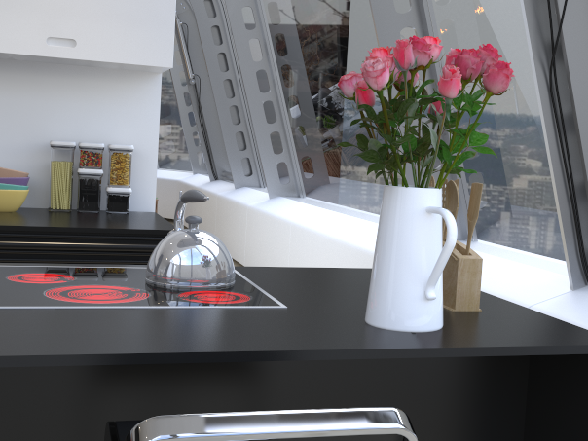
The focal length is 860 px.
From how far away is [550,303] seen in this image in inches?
132

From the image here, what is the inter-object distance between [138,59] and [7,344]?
8.17 feet

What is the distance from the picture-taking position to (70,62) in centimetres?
389

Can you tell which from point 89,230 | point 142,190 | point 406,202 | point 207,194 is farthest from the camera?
point 207,194

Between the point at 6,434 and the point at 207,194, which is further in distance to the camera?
the point at 207,194

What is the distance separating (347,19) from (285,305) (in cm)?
434

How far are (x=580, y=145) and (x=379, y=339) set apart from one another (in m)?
1.97

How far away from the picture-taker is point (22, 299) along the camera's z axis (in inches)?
72.1

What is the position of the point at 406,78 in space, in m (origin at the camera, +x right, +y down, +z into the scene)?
(0.22, -0.28, 1.67)

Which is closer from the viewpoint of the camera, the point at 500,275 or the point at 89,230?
the point at 89,230

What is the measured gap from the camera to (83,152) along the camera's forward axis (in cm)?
391

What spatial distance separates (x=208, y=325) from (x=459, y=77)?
670 millimetres

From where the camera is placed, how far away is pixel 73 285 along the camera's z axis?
202 cm

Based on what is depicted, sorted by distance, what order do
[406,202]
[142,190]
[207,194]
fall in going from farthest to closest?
[207,194] → [142,190] → [406,202]

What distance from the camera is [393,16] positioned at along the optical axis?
4.71 meters

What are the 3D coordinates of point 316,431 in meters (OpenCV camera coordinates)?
(0.03, 0.28, 1.14)

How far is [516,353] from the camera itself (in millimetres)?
1629

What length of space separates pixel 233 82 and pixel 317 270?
7.29 m

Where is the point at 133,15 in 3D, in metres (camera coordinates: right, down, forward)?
(-0.69, -0.88, 3.74)

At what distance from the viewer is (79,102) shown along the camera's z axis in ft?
13.3

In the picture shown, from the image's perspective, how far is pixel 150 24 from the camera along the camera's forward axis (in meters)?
3.76

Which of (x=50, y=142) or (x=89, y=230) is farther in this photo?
(x=50, y=142)

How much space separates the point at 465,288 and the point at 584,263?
1.65 m
